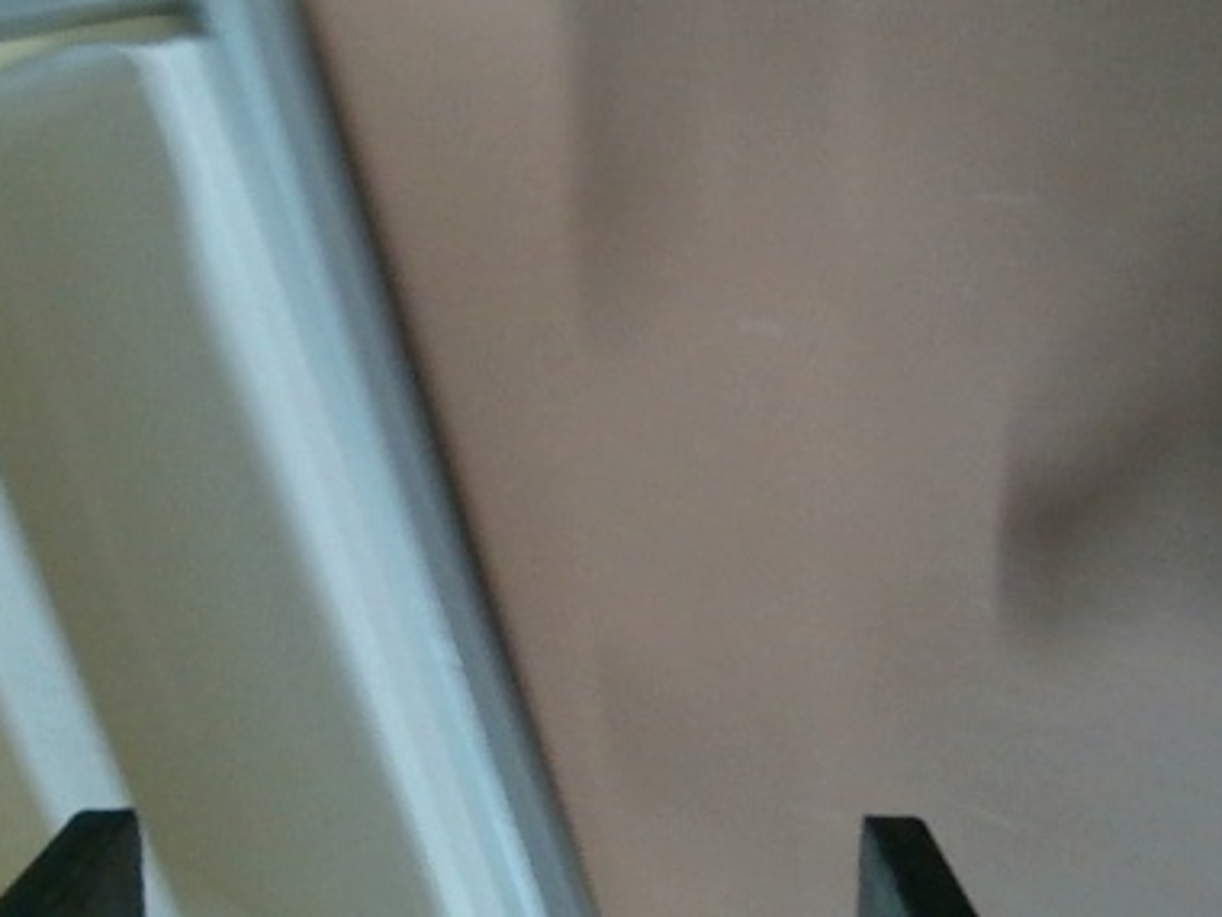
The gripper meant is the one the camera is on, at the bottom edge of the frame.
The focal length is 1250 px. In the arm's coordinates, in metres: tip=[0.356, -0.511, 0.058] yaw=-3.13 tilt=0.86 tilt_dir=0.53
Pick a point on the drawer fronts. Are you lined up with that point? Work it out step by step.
Drawer fronts: pixel (27, 600)
Going straight down, the gripper lands at: (801, 659)
Gap right in the image ≈ -0.107 m
Gap up in the image ≈ 0.001 m
Image right, in the arm's axes = (cos(yaw), sin(yaw)) = (cos(-3.13), sin(-3.13)) = (-1.000, -0.012)
Image up, in the arm's axes = (-sin(yaw), cos(yaw)) = (0.012, -1.000)
Move = gap right · image right + gap up · image up = -0.107 · (-1.000, -0.012) + 0.001 · (0.012, -1.000) = (0.107, 0.000) m
New position = tip + move = (0.356, -0.511) + (0.107, 0.000) = (0.463, -0.511) m
Distance to move = √(0.107² + 0.000²) = 0.107 m
Lined up (within 0.02 m)? 0.107 ≥ 0.02, so no
